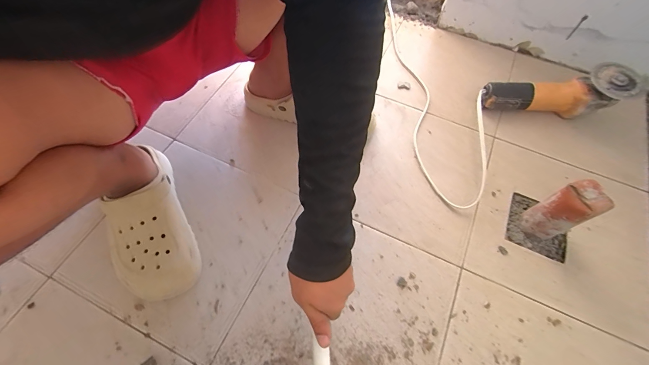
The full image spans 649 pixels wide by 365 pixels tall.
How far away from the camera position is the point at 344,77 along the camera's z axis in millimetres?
263

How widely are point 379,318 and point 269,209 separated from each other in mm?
257

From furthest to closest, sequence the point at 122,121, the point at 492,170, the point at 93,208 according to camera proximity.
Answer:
1. the point at 492,170
2. the point at 93,208
3. the point at 122,121

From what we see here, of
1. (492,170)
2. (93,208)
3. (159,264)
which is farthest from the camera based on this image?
(492,170)

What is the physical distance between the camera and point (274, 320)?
0.44 metres

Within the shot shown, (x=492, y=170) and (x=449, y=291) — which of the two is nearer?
(x=449, y=291)

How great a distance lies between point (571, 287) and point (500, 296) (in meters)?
0.12

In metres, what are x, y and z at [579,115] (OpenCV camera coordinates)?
(0.529, -0.140, 0.587)

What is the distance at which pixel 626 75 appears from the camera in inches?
20.80

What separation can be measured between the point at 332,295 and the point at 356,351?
165mm

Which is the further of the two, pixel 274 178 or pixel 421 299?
pixel 274 178

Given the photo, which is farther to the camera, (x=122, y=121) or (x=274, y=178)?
(x=274, y=178)

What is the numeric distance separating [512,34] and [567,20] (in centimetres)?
10.9

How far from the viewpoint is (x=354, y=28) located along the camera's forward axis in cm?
24.6

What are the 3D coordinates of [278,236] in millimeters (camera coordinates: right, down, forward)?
(-80, 93, 504)

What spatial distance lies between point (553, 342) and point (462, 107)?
1.480 ft

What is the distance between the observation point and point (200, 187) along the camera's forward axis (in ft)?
1.79

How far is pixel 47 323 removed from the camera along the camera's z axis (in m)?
0.44

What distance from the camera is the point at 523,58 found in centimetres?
70.2

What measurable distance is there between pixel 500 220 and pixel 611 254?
0.595ft

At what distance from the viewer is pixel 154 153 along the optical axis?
20.95 inches

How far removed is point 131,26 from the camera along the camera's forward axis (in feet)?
0.78

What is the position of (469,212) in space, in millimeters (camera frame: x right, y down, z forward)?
(264, 54, 520)
